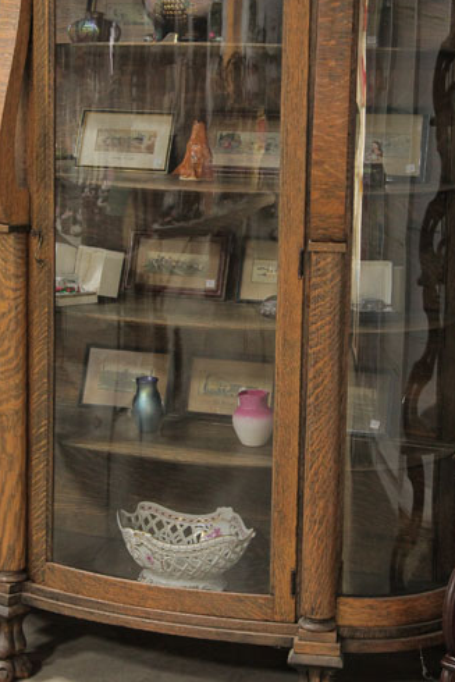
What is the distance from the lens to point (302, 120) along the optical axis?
2.73 metres

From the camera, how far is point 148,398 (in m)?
3.05

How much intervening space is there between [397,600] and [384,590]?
0.04 meters

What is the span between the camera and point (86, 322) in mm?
3040

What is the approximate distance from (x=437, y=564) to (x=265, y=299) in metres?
0.80

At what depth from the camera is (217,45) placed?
2.81 meters

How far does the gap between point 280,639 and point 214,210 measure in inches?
40.3

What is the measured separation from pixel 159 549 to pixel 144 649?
1.60 ft

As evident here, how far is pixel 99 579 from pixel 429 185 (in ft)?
4.11

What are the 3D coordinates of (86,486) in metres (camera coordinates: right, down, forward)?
(-0.36, 0.37, 3.10)

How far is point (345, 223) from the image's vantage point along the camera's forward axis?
2.76 metres

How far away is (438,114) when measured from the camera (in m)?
2.84

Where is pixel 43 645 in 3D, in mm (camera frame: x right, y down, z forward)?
(-500, 826, 3363)

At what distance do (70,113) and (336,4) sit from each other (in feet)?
2.35

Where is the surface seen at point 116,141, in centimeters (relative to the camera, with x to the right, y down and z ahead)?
(-27, -49, 294)

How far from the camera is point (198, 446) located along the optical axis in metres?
3.02

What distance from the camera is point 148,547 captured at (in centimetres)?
301

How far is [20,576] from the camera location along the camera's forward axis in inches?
123
